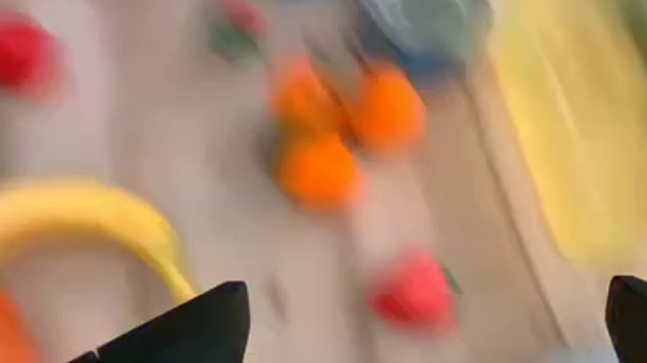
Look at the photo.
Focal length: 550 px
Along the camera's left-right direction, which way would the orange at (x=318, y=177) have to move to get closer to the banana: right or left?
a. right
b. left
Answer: b
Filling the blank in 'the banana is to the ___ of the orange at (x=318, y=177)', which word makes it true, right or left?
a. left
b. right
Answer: a
